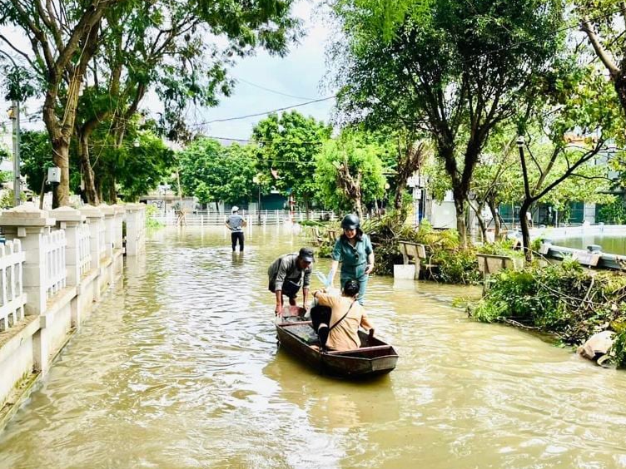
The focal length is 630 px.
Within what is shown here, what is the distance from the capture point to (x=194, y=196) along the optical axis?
63.6m

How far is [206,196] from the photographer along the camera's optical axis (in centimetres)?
6133

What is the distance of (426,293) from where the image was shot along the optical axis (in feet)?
49.3

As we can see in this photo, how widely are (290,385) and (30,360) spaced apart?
9.67ft

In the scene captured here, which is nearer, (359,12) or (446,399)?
(446,399)

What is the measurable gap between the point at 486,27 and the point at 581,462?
1170 centimetres

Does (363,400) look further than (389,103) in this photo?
No

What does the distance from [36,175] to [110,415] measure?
88.1ft

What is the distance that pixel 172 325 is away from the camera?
36.4 feet

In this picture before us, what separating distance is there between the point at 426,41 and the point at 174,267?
1046cm

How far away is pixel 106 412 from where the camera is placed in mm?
6607

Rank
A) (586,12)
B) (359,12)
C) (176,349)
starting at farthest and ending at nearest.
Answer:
(359,12), (586,12), (176,349)

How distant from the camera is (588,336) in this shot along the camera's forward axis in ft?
30.5

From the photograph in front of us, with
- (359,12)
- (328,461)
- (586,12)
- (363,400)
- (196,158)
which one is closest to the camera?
(328,461)

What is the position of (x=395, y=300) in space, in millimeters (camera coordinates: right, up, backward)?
(1879, -1501, -14120)

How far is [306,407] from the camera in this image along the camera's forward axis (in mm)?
6764

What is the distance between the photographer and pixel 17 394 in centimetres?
645

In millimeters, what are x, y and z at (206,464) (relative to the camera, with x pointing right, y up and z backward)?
(-898, -1938, -5296)

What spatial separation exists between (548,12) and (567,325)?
8.25m

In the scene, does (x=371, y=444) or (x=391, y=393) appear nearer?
(x=371, y=444)

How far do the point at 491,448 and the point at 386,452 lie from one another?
0.98 meters

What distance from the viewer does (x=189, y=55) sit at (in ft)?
64.3

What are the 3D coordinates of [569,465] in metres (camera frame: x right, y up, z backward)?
(2.19, -1.97, -5.20)
